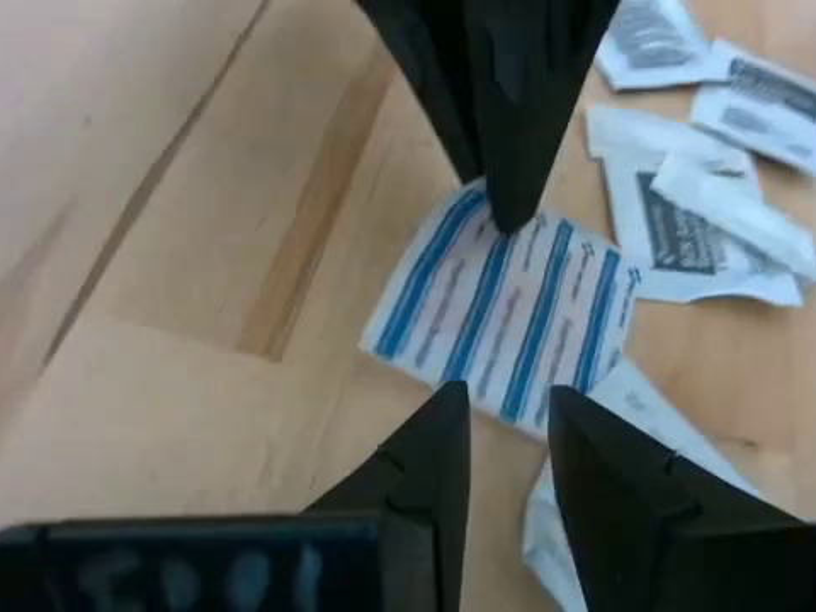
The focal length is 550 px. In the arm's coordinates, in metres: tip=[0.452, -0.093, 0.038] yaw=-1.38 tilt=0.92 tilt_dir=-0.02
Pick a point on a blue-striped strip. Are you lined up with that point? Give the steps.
Blue-striped strip: at (517, 391)
Where the gripper would land if lowered vertically: (486, 436)
Error right in the image ~ 0.007 m
Error up in the image ~ 0.011 m
Image right, in the arm's axes = (cos(yaw), sin(yaw)) = (cos(-1.38), sin(-1.38)) = (0.190, -0.982)
Image up, in the arm's axes = (-sin(yaw), cos(yaw)) = (0.982, 0.190)
Move = error right * image right + error up * image up = 0.007 * (0.190, -0.982) + 0.011 * (0.982, 0.190) = (0.012, -0.005) m
Target = tip + move = (0.452, -0.093) + (0.012, -0.005) = (0.464, -0.098) m
Length of the move = sqrt(0.012**2 + (-0.005)**2) = 0.013 m
Lined up (within 0.02 m)? 0.013 < 0.02, so yes
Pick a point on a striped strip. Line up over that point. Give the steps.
Striped strip: at (604, 289)
Where the gripper would land if lowered vertically: (486, 436)
Error right in the image ~ 0.033 m
Error up in the image ~ 0.043 m
Image right, in the arm's axes = (cos(yaw), sin(yaw)) = (cos(-1.38), sin(-1.38)) = (0.190, -0.982)
Image up, in the arm's axes = (-sin(yaw), cos(yaw)) = (0.982, 0.190)
Move = error right * image right + error up * image up = 0.033 * (0.190, -0.982) + 0.043 * (0.982, 0.190) = (0.048, -0.024) m
Target = tip + move = (0.452, -0.093) + (0.048, -0.024) = (0.500, -0.117) m
Length of the move = sqrt(0.048**2 + (-0.024)**2) = 0.054 m
Lined up before moving (within 0.02 m)? 0.054 >= 0.02, so no
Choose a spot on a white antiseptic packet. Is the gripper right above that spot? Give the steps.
White antiseptic packet: at (767, 109)
Where the gripper would land if lowered vertically: (486, 436)
Error right in the image ~ 0.105 m
Error up in the image ~ 0.126 m
Image right, in the arm's axes = (cos(yaw), sin(yaw)) = (cos(-1.38), sin(-1.38)) = (0.190, -0.982)
Image up, in the arm's axes = (-sin(yaw), cos(yaw)) = (0.982, 0.190)
Move = error right * image right + error up * image up = 0.105 * (0.190, -0.982) + 0.126 * (0.982, 0.190) = (0.144, -0.079) m
Target = tip + move = (0.452, -0.093) + (0.144, -0.079) = (0.596, -0.172) m
Length of the move = sqrt(0.144**2 + (-0.079)**2) = 0.164 m
Lined up (within 0.02 m)? 0.164 >= 0.02, so no
